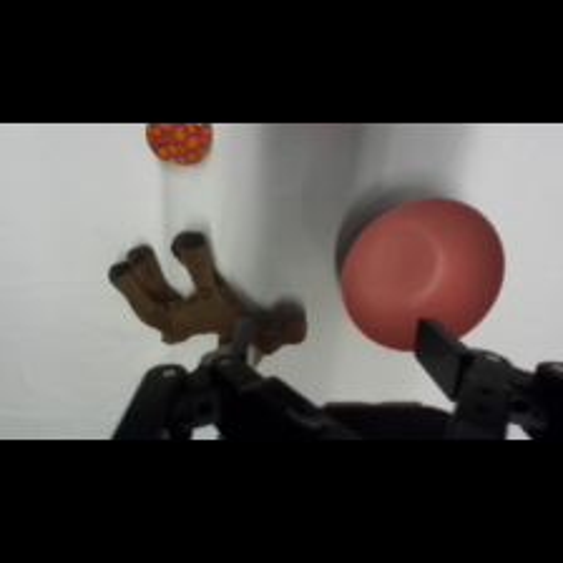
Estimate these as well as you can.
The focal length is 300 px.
### Tell me the distance between the camera and the spot at (159, 237). Measure in inches. A rough figure will do. Format: JSON
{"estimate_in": 15}

### Out of the ball seen at (179, 139) and the spot at (317, 227), which is closer in? Format: JSON
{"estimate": "ball seen at (179, 139)"}

### What's the z-distance of the plush toy seen at (202, 295) from the camera? Measure in inches. A rough figure will do. Format: JSON
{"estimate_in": 14}

### how far away is the spot at (247, 229) from the camera in this shot
Measure in inches. A rough figure will do. Format: JSON
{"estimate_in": 15}

